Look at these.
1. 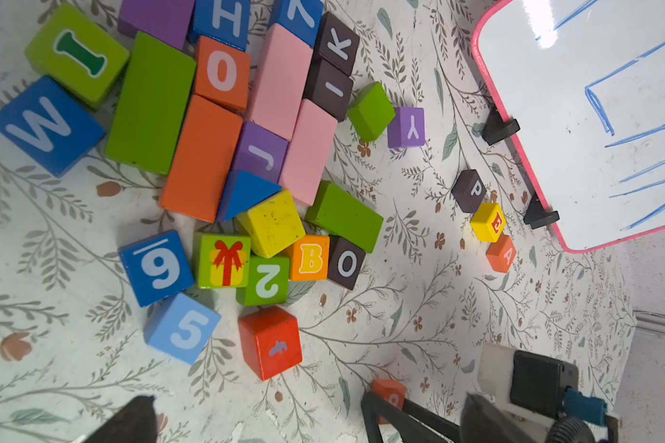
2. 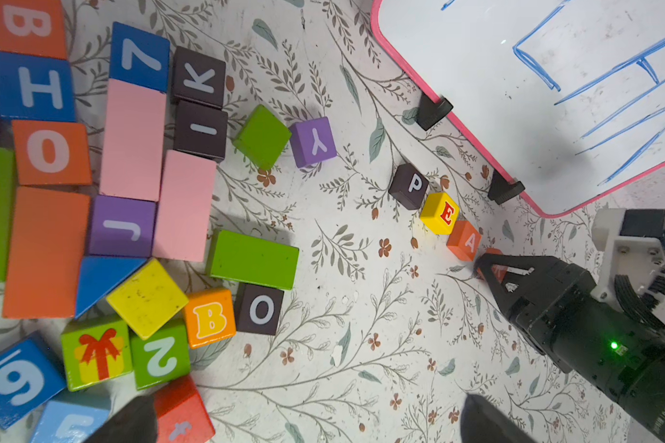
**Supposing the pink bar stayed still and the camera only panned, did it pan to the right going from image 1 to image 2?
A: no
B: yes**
B: yes

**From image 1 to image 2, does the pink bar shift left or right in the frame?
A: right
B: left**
B: left

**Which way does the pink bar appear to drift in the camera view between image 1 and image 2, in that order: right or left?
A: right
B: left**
B: left

